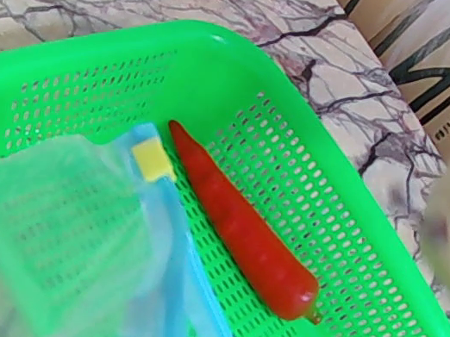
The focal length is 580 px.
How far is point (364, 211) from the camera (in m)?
0.40
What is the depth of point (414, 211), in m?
0.61
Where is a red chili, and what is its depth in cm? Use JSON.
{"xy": [268, 265], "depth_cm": 41.4}
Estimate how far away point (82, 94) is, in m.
0.36
